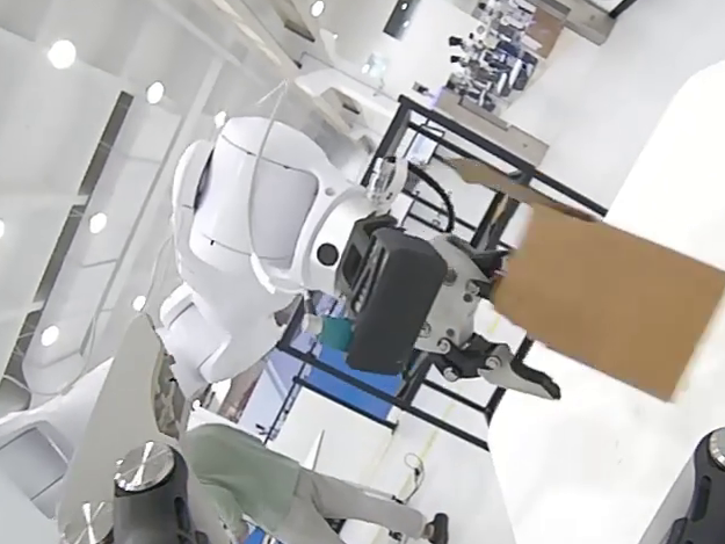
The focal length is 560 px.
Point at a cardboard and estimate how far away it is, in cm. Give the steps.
Position in the image: (615, 302)
Edge pixels: (538, 340), (593, 219)
Size in the image = √((593 - 538)² + (340 - 219)²) = 133 px
True size ≈ 7.7 cm
Distance from the camera = focal length × true size / size in the image = 560 × 7.7 / 133 = 32.4 cm
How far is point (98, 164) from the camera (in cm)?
501.3
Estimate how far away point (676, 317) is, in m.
0.302
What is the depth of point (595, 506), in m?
0.489
